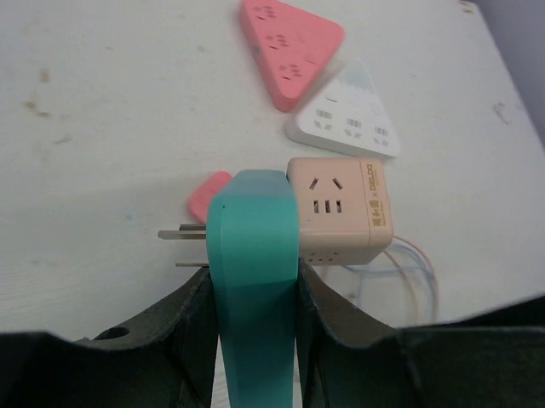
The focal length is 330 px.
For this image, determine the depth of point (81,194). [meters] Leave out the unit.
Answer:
0.288
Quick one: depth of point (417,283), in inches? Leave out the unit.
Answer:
16.1
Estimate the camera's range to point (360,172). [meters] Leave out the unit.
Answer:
0.195
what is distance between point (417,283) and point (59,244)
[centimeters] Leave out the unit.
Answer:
38.4
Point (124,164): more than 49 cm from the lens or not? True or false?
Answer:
False
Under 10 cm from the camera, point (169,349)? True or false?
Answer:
True
